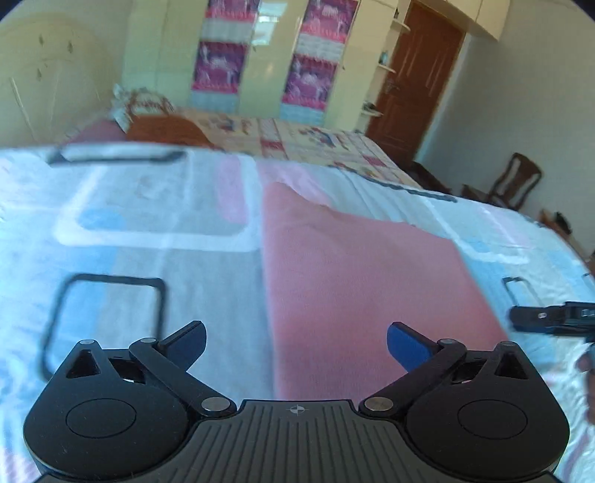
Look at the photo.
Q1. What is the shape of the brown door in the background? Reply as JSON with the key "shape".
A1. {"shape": "rectangular"}

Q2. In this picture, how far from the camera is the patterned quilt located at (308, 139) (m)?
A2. around 1.49 metres

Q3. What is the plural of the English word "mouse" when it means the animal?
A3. The plural of "mouse" is "mice".

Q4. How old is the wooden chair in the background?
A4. I can't tell the chair's age from the photo.

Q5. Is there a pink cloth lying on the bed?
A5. Yes, a pink cloth is lying on the bed.

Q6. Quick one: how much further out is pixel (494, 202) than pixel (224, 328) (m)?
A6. around 1.92 metres

